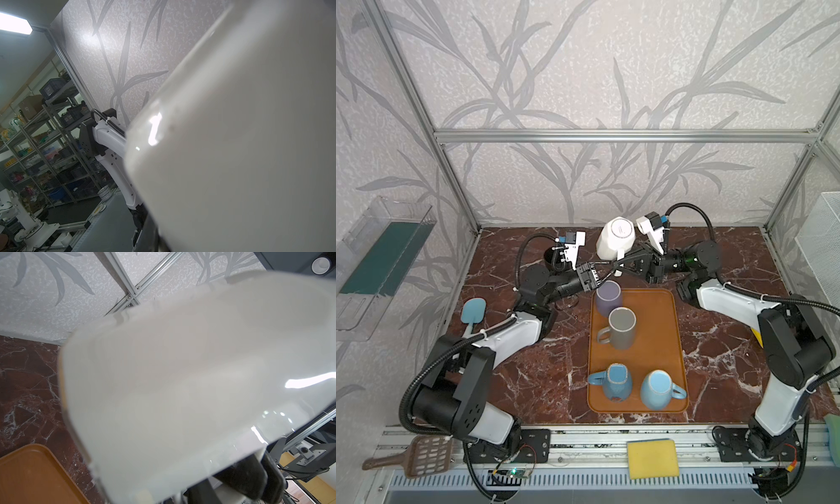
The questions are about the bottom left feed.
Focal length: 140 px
I need to know which of the spot at (x=23, y=465) and the spot at (x=36, y=406) is farther from the camera.
the spot at (x=36, y=406)
Work out how much farther the spot at (x=93, y=315) lies from the camera than the spot at (x=13, y=410) does. Roughly is fine.
approx. 349 mm
More than 1100 mm between the camera and the spot at (x=94, y=266)?
no
Depth reading at the spot at (x=328, y=466)? Roughly is fine.
approx. 505 mm
depth of the spot at (x=242, y=477)
Roughly is fine.
approx. 79 mm
